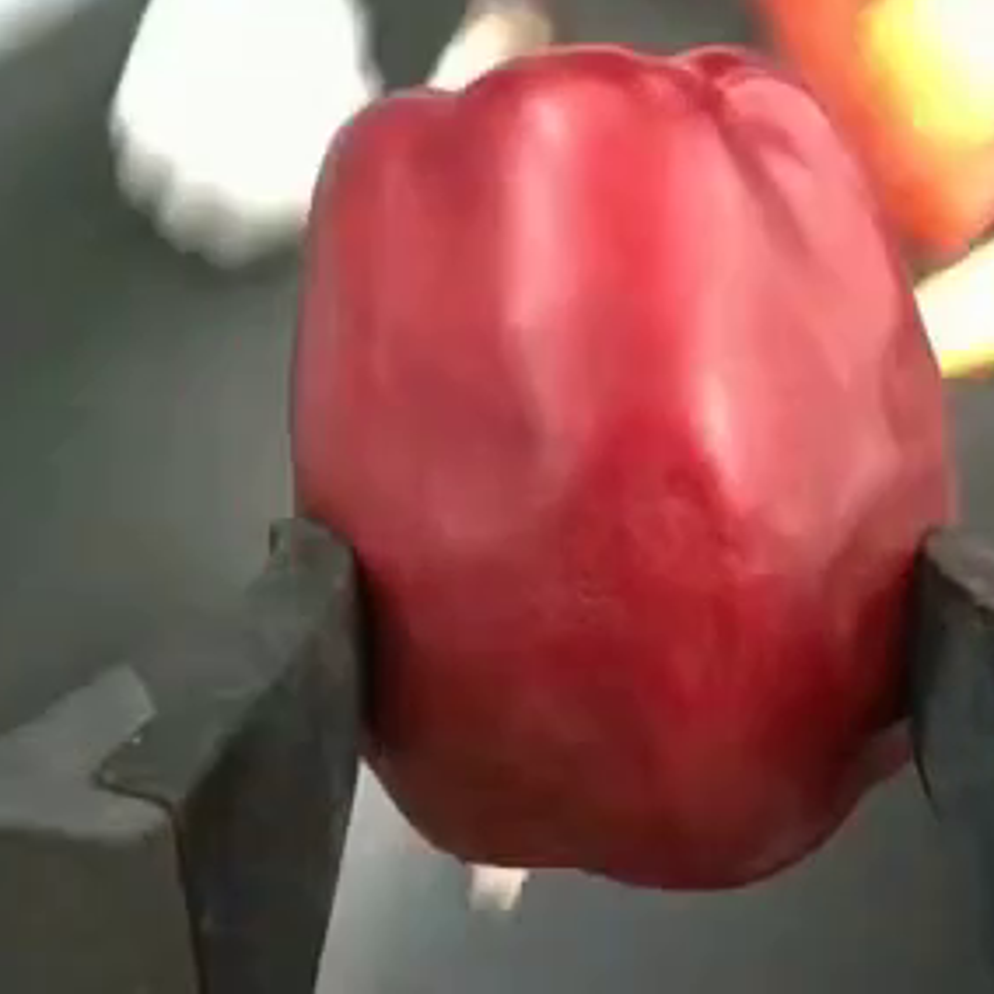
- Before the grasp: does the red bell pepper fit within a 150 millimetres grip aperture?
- Yes.
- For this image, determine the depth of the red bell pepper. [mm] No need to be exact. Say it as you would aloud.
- Eighty-nine millimetres.
